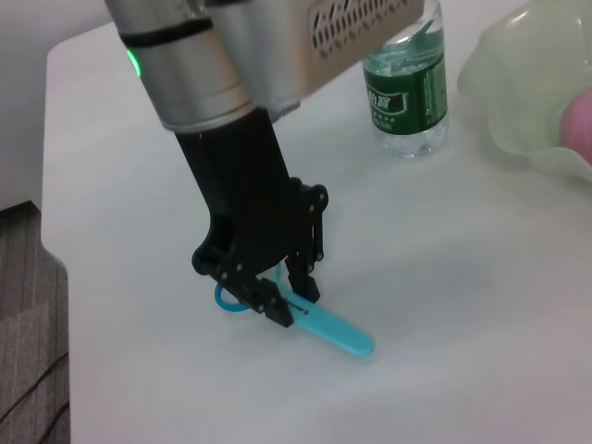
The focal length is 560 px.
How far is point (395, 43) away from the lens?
1.233ft

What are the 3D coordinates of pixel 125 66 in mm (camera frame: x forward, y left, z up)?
(672, 210, 187)

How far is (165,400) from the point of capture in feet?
1.170

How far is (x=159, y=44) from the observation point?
22.9 centimetres

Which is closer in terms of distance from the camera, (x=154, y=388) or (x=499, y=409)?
(x=499, y=409)

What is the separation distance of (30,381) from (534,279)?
132.6cm

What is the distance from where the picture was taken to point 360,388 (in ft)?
1.087

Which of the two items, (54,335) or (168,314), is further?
(54,335)

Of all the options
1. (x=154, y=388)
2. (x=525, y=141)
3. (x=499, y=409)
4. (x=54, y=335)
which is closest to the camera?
(x=499, y=409)

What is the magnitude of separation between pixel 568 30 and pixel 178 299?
37.3 centimetres

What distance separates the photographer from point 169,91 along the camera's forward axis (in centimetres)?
24.1

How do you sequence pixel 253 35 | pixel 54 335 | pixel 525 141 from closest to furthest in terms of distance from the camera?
pixel 253 35 → pixel 525 141 → pixel 54 335

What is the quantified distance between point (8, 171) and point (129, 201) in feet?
1.640

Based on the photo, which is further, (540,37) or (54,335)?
(54,335)

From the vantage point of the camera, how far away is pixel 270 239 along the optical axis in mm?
299

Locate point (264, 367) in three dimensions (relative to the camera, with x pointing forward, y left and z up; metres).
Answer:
(0.356, 0.024, -0.091)

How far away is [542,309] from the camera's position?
0.338 meters

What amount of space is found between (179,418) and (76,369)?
94mm

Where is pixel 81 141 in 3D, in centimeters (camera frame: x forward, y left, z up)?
(58.1, 22.7, 8.4)

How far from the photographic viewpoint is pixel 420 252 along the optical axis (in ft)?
1.268

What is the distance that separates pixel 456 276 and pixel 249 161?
17.3cm

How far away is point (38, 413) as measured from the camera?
1289 mm

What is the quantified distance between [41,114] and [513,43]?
677 mm
